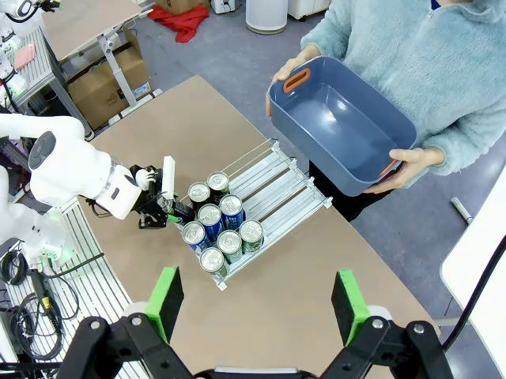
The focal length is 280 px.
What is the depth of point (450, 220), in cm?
170.3
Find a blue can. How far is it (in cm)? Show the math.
Position in the image: (231, 204)
Edge pixels: (223, 215), (243, 209)
Size in pixels = √((243 - 223)² + (215 - 209)²) = 21 px
Physical size ≈ 4.5 cm
Distance = focal length · physical size / size in pixels = 280 · 4.5 / 21 = 60.0 cm
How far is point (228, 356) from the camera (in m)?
0.624
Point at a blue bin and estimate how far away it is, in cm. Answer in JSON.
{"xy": [341, 122], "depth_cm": 62.4}
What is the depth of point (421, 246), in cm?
164.3
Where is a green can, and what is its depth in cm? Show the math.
Position in the image: (250, 230)
Edge pixels: (241, 238), (262, 233)
Size in pixels = √((262 - 241)² + (238 - 233)²) = 22 px
Physical size ≈ 4.7 cm
Distance = focal length · physical size / size in pixels = 280 · 4.7 / 22 = 59.8 cm
